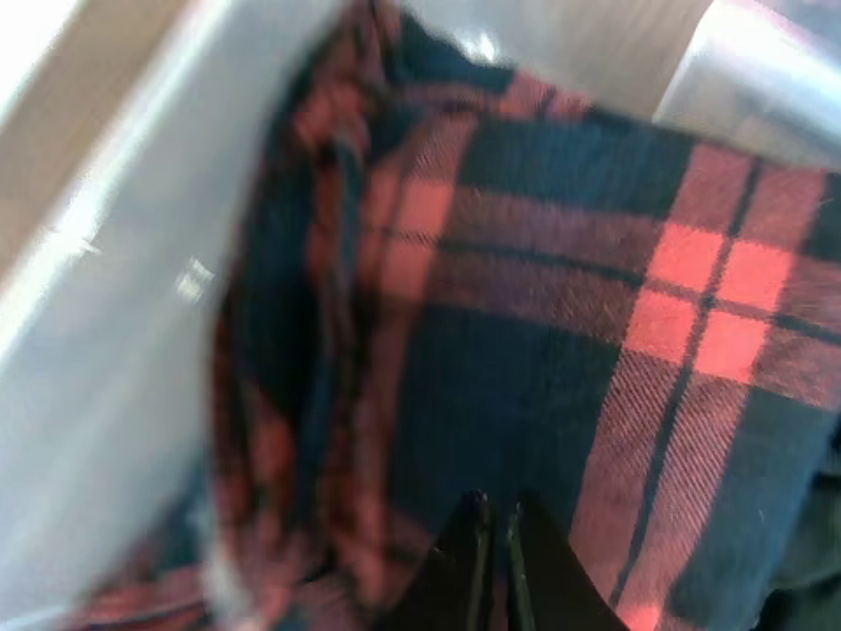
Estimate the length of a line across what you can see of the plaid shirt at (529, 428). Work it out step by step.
True span ~ 14.8 cm
Edges: (225, 306), (789, 532)
Apparent span = sqrt((789 - 225)**2 + (532 - 306)**2) = 608 px
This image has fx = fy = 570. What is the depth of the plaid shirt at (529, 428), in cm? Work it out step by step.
Depth = focal length * true span / apparent span = 570 * 14.8 / 608 = 13.9 cm
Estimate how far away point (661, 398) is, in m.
0.120
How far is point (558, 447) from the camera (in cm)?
12.6
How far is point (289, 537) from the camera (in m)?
0.153
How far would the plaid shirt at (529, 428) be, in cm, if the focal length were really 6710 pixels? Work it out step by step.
Depth = focal length * true span / apparent span = 6710 * 14.8 / 608 = 163.3 cm
